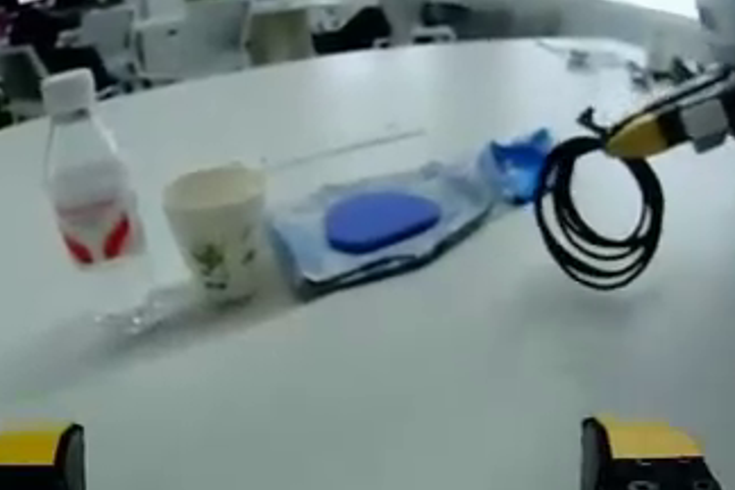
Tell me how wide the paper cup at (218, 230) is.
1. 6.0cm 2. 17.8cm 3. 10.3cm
1
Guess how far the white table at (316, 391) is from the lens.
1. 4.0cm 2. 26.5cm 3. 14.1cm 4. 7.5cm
2
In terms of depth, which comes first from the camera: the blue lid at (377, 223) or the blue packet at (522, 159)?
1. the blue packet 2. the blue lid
2
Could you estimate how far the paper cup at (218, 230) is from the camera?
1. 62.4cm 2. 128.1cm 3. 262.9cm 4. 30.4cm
4
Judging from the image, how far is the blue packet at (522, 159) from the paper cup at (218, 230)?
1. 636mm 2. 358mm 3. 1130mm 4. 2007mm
2
